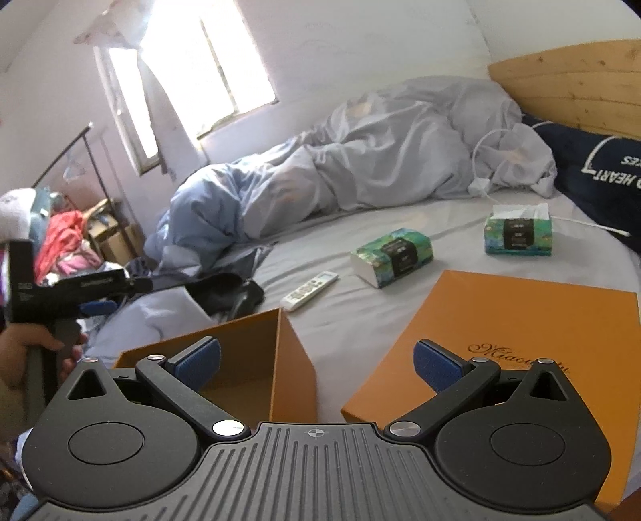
longest dimension the tissue pack located at x=404, y=250
Report lengths in millimetres. Roughly is fine.
Answer:
148 millimetres.
I'd like the distance from the camera to the tissue pack located at x=404, y=250. Report lengths in millimetres. Roughly is fine.
Answer:
506 millimetres.
How far is the box located at x=510, y=321 to the tissue pack located at x=404, y=250 (millimetres)? Roughly is fine.
Answer:
257 millimetres.
